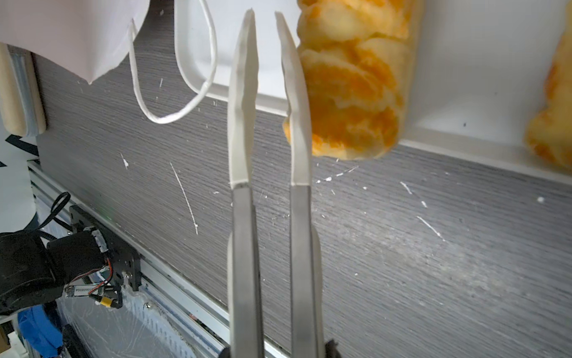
### camera to the spot at (504, 78) distance pls
I need it in cm.
Looks like 13.9 cm.

### depth check: the spot at (427, 283) beyond the spot at (194, 356)? Reply YES or NO.
NO.

### Please report the distance between the lens and the spot at (538, 237). I need it in cm.
It's 14.3 cm away.

### Depth reading at the spot at (366, 86) in cm?
About 12.2 cm.

### Where along the depth axis is the spot at (111, 160), counting from the camera in cm?
That's 37.7 cm.

### How far from the spot at (427, 283) is the spot at (111, 160) in cm?
Around 39.1 cm, point to point.

### Depth estimate for the spot at (343, 130), please. I need it in cm.
Roughly 12.2 cm.

